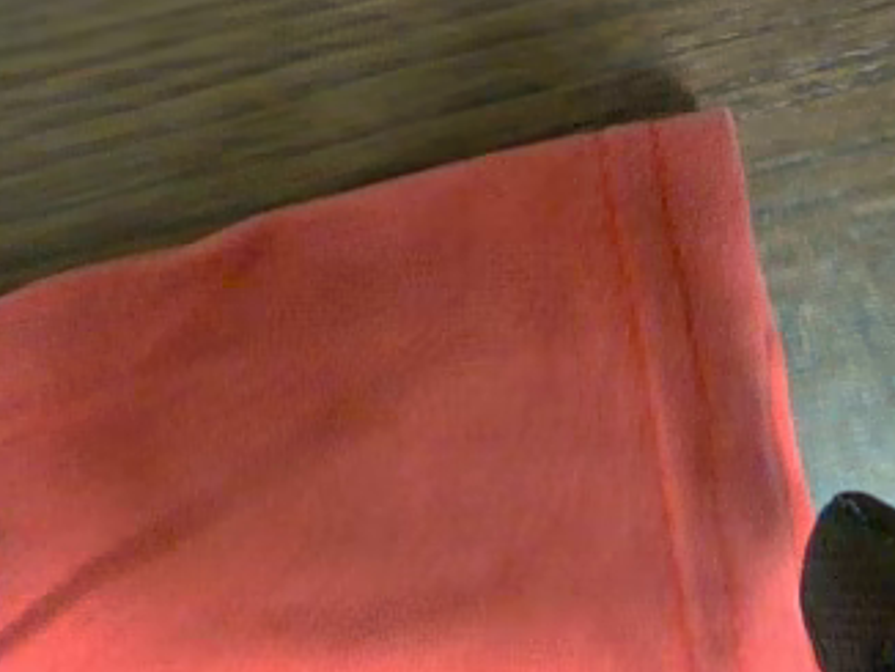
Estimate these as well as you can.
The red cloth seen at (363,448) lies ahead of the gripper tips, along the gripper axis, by 2.4 cm.
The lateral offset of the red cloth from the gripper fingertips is 0.4 cm left.
